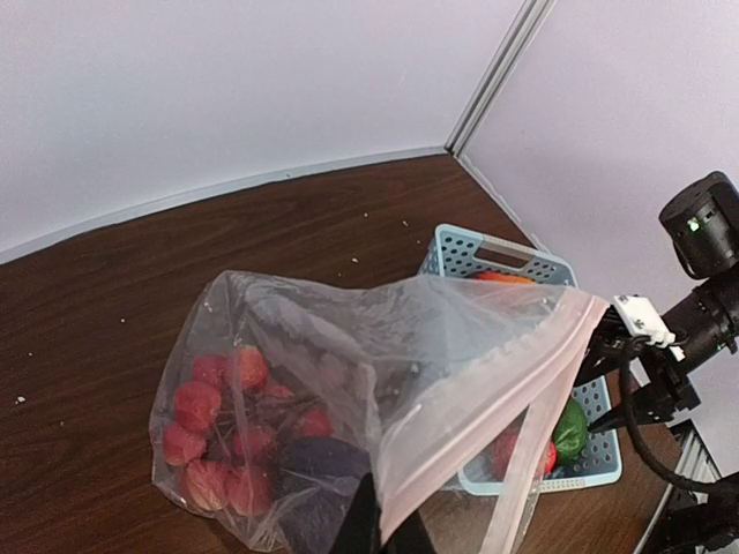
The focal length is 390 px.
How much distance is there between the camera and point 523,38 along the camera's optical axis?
54.1 cm

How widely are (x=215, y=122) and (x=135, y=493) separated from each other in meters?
0.407

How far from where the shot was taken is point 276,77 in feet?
1.353

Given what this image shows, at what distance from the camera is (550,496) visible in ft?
1.233

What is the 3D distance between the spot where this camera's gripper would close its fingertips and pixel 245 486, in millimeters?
127

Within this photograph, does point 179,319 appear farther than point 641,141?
No

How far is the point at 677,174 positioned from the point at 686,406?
379mm

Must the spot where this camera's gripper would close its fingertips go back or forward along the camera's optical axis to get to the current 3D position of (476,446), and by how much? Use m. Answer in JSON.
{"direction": "back", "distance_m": 0.031}

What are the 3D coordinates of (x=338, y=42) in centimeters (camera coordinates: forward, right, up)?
(41.6, -5.0, 30.7)

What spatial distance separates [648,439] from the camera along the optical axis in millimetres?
473

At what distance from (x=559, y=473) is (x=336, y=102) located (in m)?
0.562

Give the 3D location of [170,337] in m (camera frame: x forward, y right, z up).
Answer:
(0.347, -0.208, -0.049)

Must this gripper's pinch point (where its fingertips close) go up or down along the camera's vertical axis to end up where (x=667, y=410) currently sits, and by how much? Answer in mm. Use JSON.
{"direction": "down", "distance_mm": 44}

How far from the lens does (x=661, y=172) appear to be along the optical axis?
0.460 metres

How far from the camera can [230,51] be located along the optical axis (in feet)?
1.140

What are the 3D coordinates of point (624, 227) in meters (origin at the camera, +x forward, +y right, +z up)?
(0.537, 0.394, 0.098)

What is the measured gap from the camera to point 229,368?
0.686 ft

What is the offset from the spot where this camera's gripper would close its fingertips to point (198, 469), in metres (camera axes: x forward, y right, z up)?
(0.087, -0.099, -0.045)

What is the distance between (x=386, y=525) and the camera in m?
0.067

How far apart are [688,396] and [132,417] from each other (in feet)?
1.550

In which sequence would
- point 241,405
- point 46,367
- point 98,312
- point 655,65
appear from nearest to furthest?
point 241,405 < point 46,367 < point 98,312 < point 655,65

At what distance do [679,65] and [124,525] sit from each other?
83.8 cm

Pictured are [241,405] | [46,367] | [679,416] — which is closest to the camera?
[241,405]

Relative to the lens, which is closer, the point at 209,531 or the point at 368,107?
the point at 209,531

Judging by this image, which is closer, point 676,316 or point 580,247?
point 676,316

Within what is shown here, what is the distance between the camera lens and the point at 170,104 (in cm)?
35.5

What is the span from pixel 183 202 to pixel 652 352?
527mm
